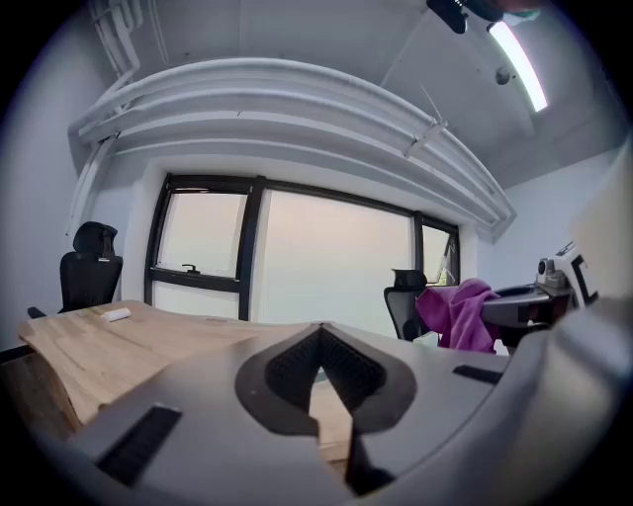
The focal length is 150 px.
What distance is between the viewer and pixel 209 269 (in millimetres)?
1016

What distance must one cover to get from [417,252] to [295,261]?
1209 millimetres

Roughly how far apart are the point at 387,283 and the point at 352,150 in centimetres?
119.3

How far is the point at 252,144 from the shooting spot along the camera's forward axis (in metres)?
0.85

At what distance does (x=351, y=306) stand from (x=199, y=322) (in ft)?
3.62

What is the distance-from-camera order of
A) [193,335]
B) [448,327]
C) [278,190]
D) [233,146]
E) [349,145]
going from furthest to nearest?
1. [278,190]
2. [349,145]
3. [233,146]
4. [193,335]
5. [448,327]

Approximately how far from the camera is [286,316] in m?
1.12

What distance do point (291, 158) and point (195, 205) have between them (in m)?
0.88

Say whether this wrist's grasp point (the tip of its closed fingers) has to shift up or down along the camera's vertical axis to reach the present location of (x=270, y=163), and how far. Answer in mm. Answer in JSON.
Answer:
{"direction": "up", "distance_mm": 665}

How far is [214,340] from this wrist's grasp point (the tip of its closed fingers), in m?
0.59

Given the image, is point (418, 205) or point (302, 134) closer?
point (302, 134)

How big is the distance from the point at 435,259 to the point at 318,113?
75.16 inches

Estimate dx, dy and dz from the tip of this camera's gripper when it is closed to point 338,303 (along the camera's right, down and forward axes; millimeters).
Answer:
(175, 391, 1105)

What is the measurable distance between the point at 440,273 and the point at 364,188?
1501mm

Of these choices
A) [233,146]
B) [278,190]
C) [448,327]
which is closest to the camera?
[448,327]

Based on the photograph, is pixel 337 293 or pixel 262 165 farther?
pixel 337 293

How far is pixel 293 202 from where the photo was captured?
1.22m

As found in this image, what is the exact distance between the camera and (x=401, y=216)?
143.6cm

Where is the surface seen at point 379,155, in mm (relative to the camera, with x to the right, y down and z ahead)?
(488, -757, 1002)

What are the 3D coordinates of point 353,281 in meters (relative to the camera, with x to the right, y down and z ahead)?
(0.317, 0.257, 1.260)

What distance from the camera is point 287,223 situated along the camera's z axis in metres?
1.20

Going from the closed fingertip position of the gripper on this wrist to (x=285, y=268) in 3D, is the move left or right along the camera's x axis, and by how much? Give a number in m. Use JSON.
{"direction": "left", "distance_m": 0.260}

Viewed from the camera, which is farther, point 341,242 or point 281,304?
point 341,242

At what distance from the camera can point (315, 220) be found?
49.03 inches

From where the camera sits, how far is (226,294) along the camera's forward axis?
3.294ft

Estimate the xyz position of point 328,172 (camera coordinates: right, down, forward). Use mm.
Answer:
(84, -570, 993)

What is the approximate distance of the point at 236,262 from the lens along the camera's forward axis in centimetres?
101.9
